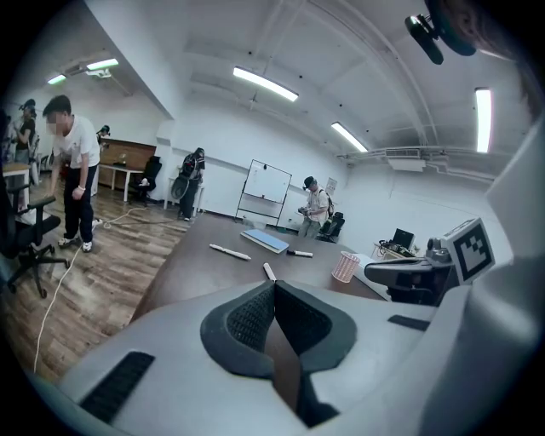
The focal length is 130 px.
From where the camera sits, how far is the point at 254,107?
2763mm

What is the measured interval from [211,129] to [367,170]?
4907 mm

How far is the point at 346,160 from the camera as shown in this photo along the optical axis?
13.572ft

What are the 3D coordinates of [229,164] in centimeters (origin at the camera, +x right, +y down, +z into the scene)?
(-114.5, -137.6, 312.5)

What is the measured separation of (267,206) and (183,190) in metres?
2.198

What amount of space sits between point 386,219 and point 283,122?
4025 mm

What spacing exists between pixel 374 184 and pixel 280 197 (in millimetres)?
3052

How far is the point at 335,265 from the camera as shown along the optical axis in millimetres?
575

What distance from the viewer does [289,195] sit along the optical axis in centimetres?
389.8

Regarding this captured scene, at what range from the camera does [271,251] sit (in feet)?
1.714

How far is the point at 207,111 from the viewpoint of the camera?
2504mm

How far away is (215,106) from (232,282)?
398.7 centimetres

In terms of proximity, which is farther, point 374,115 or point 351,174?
point 351,174

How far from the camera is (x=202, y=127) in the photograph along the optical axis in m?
2.591

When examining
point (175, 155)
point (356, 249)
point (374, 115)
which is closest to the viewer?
point (374, 115)

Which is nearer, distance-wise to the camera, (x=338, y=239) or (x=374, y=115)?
(x=374, y=115)

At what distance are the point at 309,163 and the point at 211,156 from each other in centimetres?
285.1

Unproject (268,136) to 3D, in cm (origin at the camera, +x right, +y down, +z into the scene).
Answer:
(-13.0, -222.8, 320.3)

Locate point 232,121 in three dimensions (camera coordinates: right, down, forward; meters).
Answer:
(-1.067, -2.487, 2.788)

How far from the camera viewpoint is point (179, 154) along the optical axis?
262.2cm

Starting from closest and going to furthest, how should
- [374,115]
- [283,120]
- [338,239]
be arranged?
[374,115] → [283,120] → [338,239]

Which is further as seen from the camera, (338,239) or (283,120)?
(338,239)

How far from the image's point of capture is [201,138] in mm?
2672
